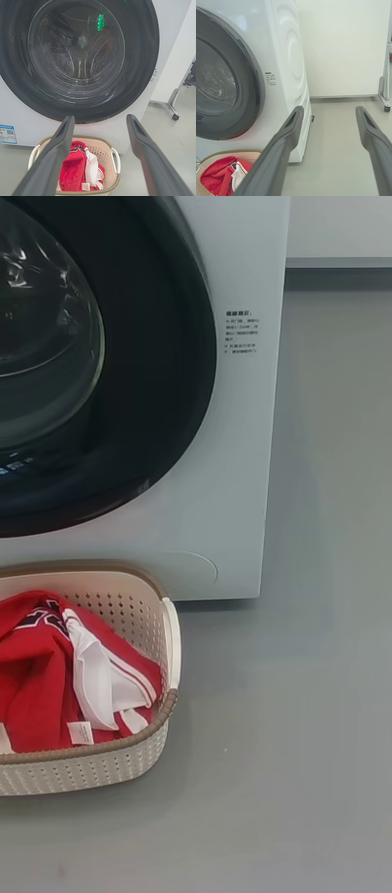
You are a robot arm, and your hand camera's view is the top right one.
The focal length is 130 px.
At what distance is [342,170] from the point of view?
56.9 centimetres

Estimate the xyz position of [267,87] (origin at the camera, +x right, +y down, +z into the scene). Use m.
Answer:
(-0.093, -0.035, 0.511)

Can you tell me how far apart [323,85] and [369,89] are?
387 mm

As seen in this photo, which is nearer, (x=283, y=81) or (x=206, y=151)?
(x=283, y=81)

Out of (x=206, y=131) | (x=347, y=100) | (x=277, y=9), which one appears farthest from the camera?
(x=347, y=100)

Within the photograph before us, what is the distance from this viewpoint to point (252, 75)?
0.46 m

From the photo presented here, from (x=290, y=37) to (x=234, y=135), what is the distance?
0.47 m

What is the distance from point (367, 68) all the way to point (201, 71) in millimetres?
979

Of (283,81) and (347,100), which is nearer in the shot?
(283,81)

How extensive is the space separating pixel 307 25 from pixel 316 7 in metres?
0.12

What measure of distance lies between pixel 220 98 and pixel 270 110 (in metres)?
0.22

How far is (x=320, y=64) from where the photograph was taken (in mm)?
1037

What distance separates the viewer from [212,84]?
59.8cm

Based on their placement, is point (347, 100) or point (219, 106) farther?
point (347, 100)

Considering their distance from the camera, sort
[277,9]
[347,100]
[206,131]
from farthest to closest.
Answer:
[347,100], [206,131], [277,9]

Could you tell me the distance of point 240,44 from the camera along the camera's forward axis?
44.2 centimetres

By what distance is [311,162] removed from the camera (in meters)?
0.66

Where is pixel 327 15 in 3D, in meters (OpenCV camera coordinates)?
(0.215, -0.538, 0.876)

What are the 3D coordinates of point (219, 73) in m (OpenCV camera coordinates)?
(-0.269, -0.088, 0.561)

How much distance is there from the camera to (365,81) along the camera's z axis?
39.17 inches

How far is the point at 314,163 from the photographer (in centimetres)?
65.0

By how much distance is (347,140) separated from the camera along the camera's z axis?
732mm

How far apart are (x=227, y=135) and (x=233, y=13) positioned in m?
0.42
